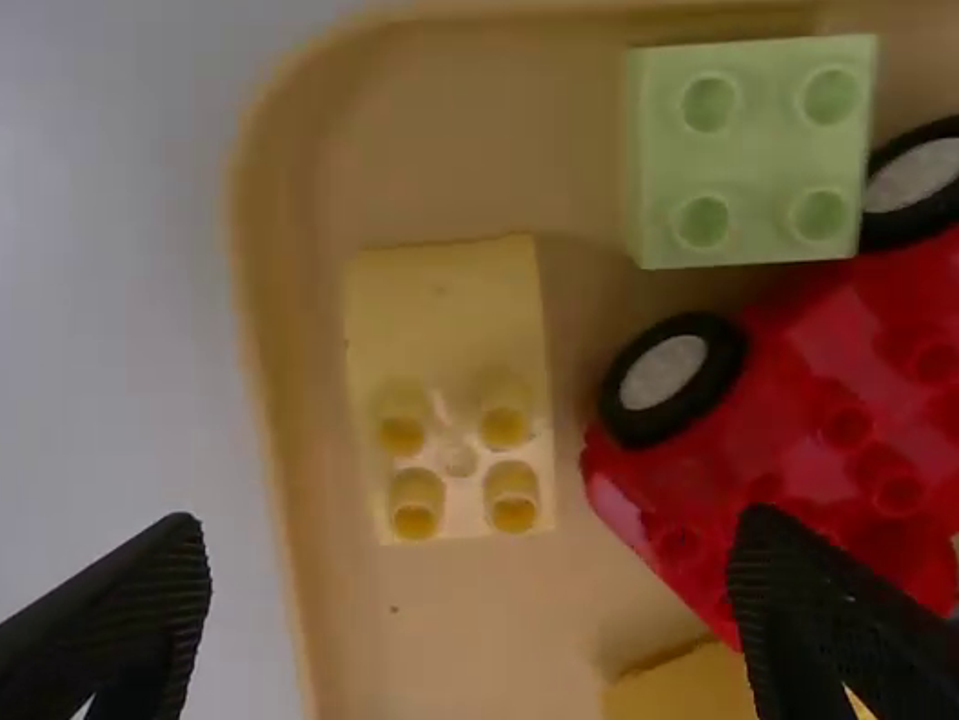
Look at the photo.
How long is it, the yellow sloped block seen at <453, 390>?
4.9 cm
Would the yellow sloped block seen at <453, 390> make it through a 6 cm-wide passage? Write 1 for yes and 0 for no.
1
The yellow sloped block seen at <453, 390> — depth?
11.1 cm
